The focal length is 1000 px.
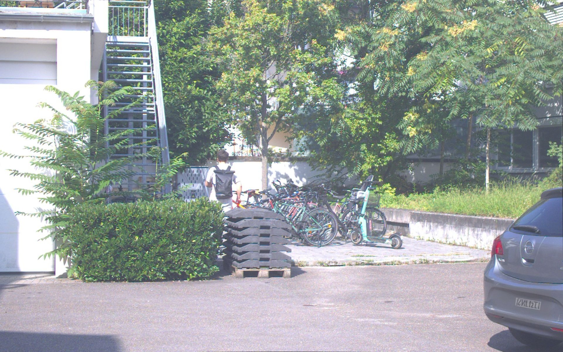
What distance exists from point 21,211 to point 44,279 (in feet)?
4.74

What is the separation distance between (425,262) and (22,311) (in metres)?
7.84

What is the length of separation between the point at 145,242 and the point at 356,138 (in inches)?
435

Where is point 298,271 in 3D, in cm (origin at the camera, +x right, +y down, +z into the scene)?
(27, 142, 1453)

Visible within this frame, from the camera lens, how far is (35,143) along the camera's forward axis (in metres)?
16.1

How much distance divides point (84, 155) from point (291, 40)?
9.61 m

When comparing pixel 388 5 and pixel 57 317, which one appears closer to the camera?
pixel 57 317

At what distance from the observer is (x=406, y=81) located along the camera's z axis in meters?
22.7

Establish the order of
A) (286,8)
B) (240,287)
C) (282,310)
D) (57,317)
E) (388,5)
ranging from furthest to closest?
(388,5), (286,8), (240,287), (282,310), (57,317)

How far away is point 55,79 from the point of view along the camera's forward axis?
1609cm

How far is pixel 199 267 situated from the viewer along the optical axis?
546 inches

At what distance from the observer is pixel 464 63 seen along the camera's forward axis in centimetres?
2019

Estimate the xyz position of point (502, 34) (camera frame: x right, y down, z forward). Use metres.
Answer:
(4.78, -2.94, 21.57)

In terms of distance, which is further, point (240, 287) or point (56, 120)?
point (56, 120)

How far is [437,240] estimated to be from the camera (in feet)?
66.1

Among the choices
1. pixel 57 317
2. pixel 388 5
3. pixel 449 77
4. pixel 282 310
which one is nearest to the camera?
pixel 57 317

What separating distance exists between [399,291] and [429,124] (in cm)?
1013

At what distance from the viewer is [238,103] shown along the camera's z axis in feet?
89.3

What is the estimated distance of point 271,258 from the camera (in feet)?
47.3

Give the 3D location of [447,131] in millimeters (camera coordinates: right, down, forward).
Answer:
(4050, -973, 24290)

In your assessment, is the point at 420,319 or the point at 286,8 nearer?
the point at 420,319

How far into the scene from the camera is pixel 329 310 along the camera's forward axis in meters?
11.6

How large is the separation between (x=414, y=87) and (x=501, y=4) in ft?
8.96
